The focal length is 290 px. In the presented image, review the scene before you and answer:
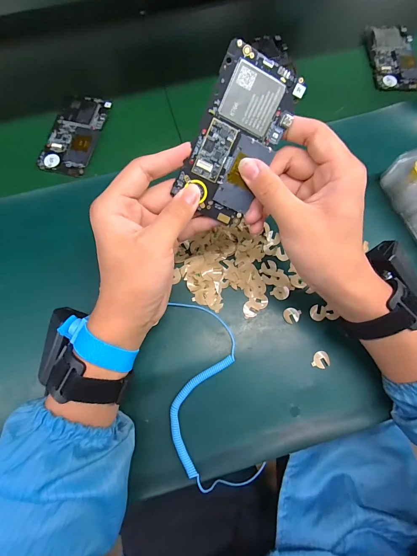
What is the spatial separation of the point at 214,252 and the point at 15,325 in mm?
250

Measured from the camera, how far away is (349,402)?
300 mm

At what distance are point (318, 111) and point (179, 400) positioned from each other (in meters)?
0.433

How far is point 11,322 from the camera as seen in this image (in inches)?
13.62

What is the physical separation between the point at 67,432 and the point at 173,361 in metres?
0.118

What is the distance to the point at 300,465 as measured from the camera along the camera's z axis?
0.420 m

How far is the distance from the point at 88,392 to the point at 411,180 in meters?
0.399

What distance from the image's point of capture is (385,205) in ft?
1.215

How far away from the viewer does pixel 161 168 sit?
23.6 cm

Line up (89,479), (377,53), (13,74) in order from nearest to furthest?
(89,479) → (377,53) → (13,74)

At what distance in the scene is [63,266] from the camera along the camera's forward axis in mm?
392

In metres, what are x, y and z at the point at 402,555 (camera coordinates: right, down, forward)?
(0.223, 0.319, 0.337)

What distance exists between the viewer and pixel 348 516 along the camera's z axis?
0.349m

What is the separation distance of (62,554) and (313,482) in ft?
1.049

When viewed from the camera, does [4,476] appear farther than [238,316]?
No

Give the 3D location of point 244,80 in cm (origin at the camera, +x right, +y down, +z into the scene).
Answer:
(2.7, -15.0, 22.3)

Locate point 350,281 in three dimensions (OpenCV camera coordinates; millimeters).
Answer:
(115, 3, 236)

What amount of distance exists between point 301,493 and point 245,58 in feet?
1.625

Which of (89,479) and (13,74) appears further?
(13,74)

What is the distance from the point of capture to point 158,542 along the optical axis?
39.7 cm

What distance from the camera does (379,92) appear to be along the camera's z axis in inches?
16.45

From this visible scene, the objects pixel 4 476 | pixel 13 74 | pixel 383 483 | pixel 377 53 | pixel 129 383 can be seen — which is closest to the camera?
pixel 4 476

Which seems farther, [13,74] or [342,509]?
[13,74]
